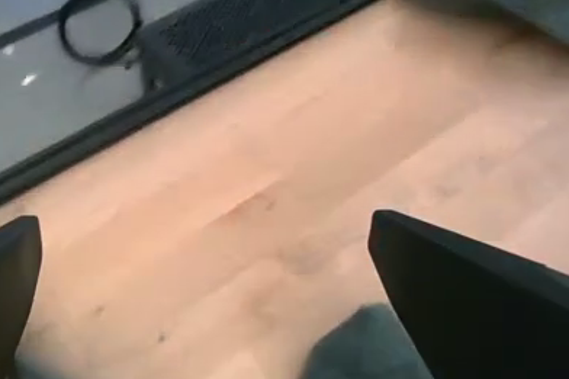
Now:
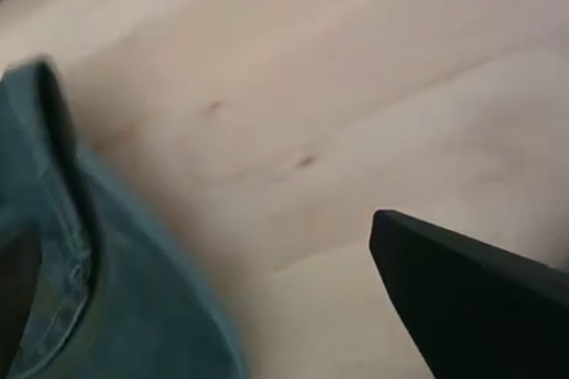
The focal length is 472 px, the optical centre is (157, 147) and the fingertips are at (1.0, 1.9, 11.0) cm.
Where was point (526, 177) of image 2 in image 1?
[278, 329]
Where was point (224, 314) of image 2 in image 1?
out of view
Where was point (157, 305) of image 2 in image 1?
out of view
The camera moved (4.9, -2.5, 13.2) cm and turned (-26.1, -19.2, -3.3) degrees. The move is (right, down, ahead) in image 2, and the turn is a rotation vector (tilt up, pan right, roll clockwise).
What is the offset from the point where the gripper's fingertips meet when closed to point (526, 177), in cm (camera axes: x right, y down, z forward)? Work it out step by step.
Same point in image 1: (278, 329)
Lens distortion: too large to triangulate
Estimated depth ≈ 18.0 cm
Right of the camera ≈ 14.3 cm
Down from the camera ≈ 1.2 cm
Offset = (right, down, depth) − fingertips = (14.3, 1.2, 18.0) − (1.0, 1.9, 11.0) = (13.3, -0.7, 7.0) cm
If I closed now, would that point be between the fingertips? no
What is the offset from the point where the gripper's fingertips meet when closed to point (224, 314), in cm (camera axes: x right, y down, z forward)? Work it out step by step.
Same point in image 1: out of view, so can't triangulate
Estimated depth ≈ 20.5 cm
Right of the camera = (x − centre x) × depth ÷ focal length = (224 − 157) × 20.5 ÷ 472 = 2.9 cm
Down from the camera = (y − centre y) × depth ÷ focal length = (314 − 147) × 20.5 ÷ 472 = 7.3 cm
Offset = (right, down, depth) − fingertips = (2.9, 7.3, 20.5) − (1.0, 1.9, 11.0) = (1.9, 5.4, 9.5) cm
If I closed now, would that point be between the fingertips? no
